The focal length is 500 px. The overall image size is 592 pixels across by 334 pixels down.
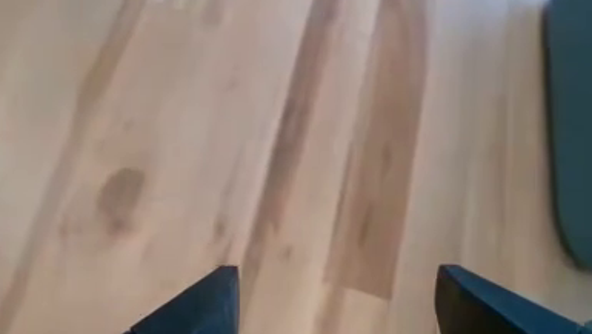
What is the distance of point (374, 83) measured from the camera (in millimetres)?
316

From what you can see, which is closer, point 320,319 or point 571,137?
point 320,319

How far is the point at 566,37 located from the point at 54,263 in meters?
0.368

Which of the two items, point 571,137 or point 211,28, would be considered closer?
point 211,28

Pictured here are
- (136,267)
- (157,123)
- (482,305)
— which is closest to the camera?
(482,305)

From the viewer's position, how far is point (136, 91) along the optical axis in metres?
0.254

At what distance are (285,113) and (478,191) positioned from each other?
0.458ft

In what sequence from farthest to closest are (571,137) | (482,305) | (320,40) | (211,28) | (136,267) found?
1. (571,137)
2. (320,40)
3. (211,28)
4. (136,267)
5. (482,305)

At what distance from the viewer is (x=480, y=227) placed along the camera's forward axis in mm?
316

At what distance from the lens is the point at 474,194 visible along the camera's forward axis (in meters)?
0.322

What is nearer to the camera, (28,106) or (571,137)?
(28,106)

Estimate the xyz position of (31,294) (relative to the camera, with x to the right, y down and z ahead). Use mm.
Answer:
(-112, 54, 208)

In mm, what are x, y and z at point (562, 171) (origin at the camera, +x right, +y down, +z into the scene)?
(184, 3, 343)

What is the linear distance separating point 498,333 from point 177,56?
0.230m

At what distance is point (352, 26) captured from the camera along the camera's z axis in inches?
12.73

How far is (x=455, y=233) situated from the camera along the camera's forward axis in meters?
0.307

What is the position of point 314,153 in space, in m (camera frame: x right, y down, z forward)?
(0.011, -0.007, 0.284)

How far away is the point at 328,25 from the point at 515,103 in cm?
15.3

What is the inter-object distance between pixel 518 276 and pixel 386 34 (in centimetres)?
17.9

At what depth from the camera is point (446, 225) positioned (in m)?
0.306

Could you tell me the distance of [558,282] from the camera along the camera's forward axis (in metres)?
0.329

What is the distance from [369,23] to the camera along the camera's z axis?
33.0cm

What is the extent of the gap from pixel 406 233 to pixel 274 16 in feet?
0.493
